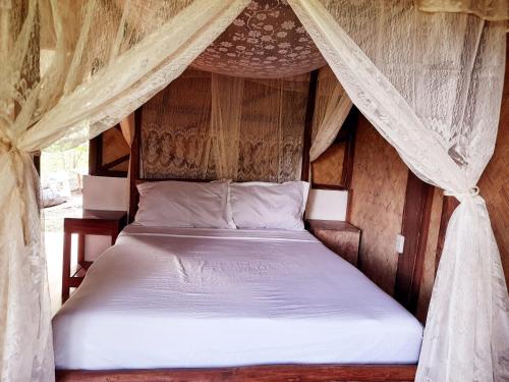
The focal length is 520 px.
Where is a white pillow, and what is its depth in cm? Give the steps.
Position in the image: (184, 205)
Opposite edges: (138, 203), (229, 206)
Span in pixels = √((229 - 138)² + (206 - 203)²) = 91 px
True span ≈ 70.3 cm
Depth = focal length × true span / span in pixels = 520 × 70.3 / 91 = 401.7 cm
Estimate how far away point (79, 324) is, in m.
2.487
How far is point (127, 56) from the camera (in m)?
2.326
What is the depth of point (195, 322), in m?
2.525
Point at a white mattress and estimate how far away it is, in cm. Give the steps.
Position in the image: (227, 306)
Opposite edges: (68, 303), (419, 324)
Span in pixels = √((419 - 68)² + (324 - 303)²) = 352 px
True span ≈ 179.9 cm
Depth = focal length × true span / span in pixels = 520 × 179.9 / 352 = 265.8 cm
